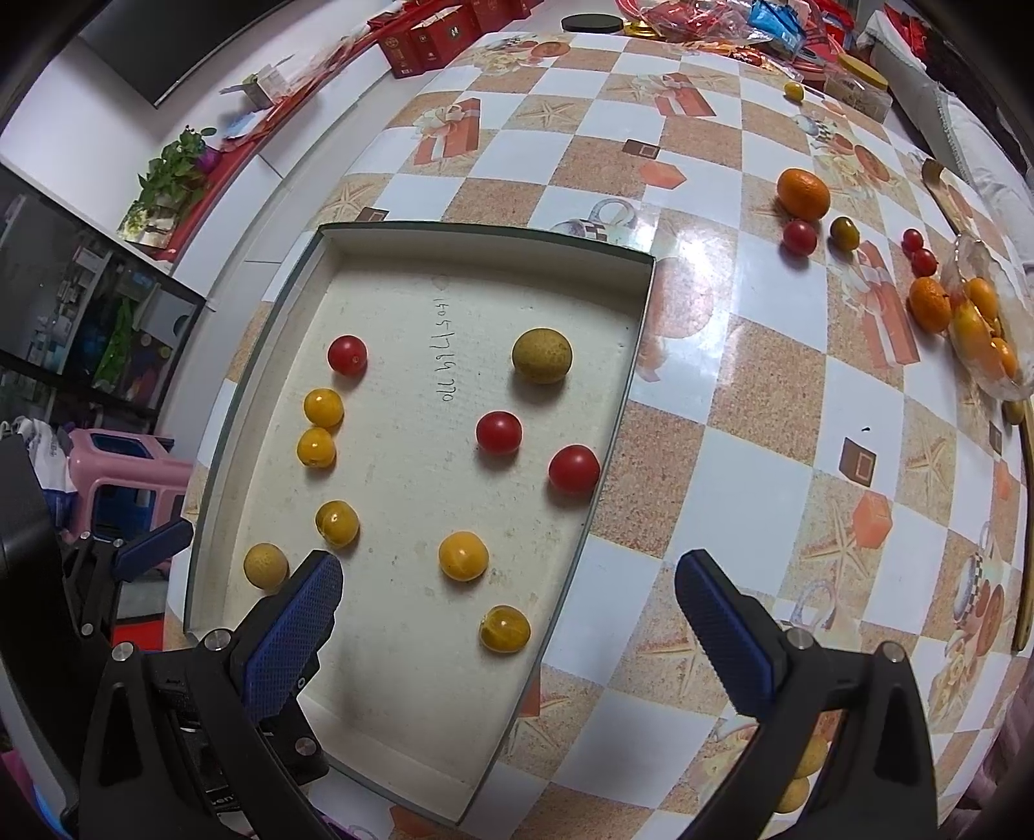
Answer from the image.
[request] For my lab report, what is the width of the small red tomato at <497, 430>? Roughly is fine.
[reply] Roughly 20 millimetres.
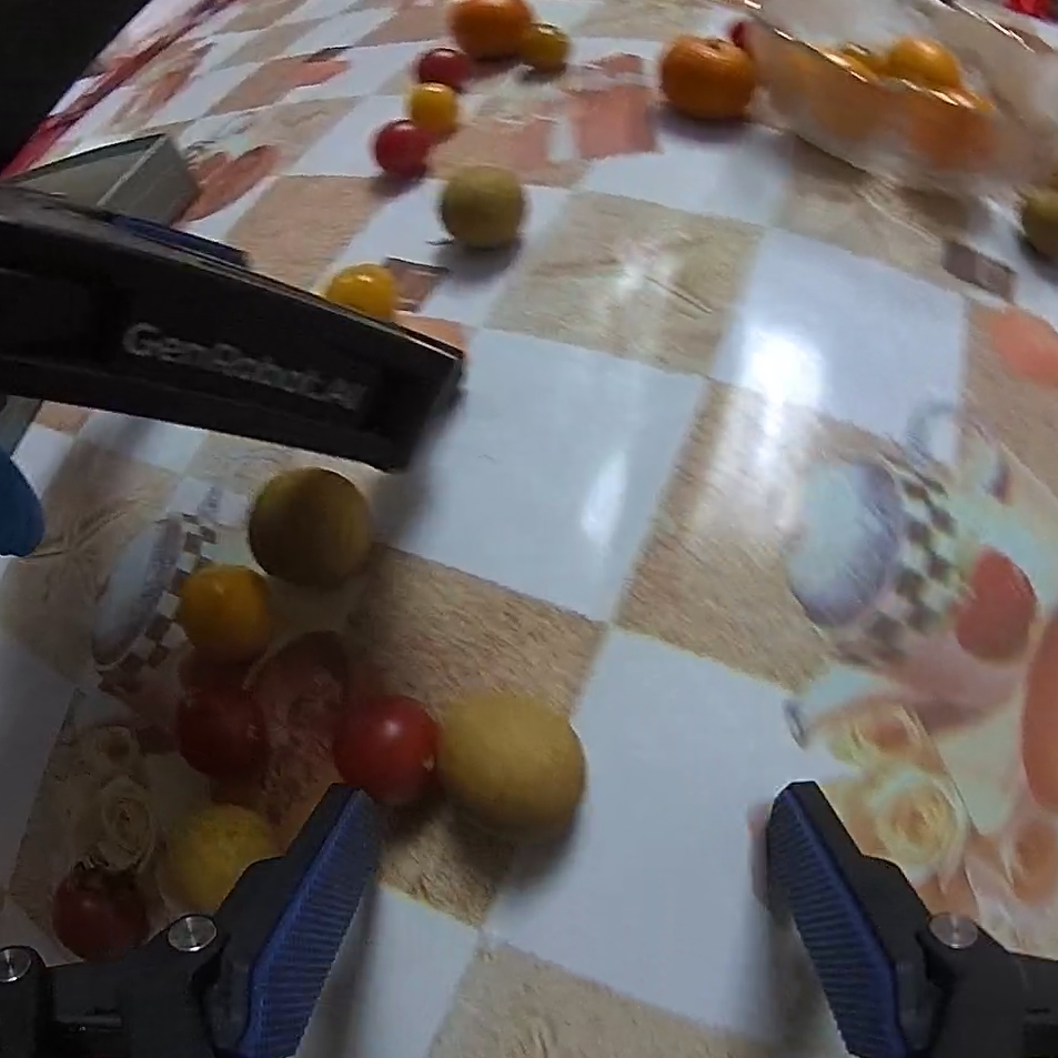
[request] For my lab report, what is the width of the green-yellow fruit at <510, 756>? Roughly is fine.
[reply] Roughly 26 millimetres.
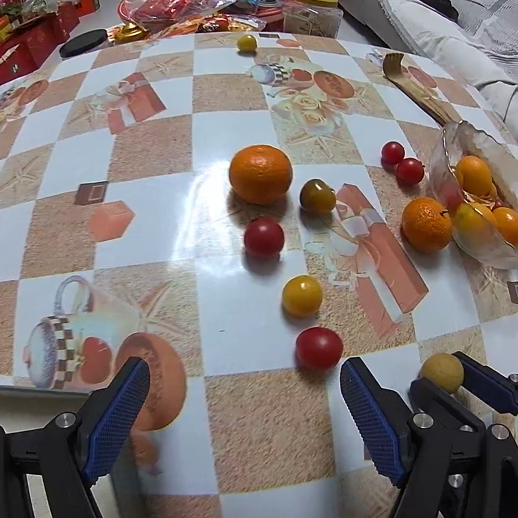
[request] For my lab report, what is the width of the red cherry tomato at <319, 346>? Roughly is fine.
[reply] Roughly 24 millimetres.
